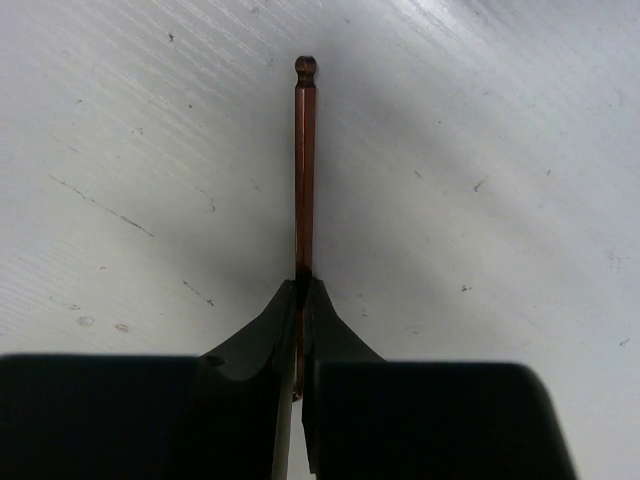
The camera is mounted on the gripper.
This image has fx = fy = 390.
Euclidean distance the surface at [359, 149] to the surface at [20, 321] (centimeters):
15.5
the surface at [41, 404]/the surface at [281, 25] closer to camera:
surface at [41, 404]
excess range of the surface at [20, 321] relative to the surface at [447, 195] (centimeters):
3.4
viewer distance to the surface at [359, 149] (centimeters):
12.0
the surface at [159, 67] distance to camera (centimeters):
11.0
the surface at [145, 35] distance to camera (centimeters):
10.6
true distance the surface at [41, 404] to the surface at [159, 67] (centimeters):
10.3
